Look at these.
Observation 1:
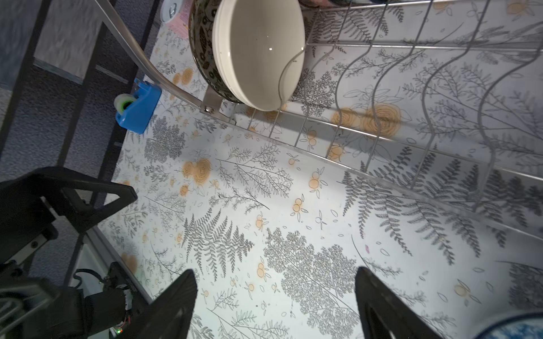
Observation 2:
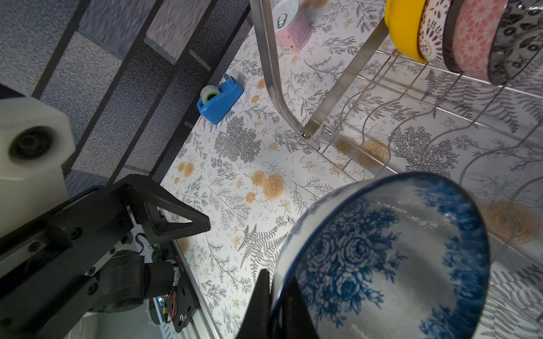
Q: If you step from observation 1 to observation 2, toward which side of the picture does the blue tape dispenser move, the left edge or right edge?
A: Right edge
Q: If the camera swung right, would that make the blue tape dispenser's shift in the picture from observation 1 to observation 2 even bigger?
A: No
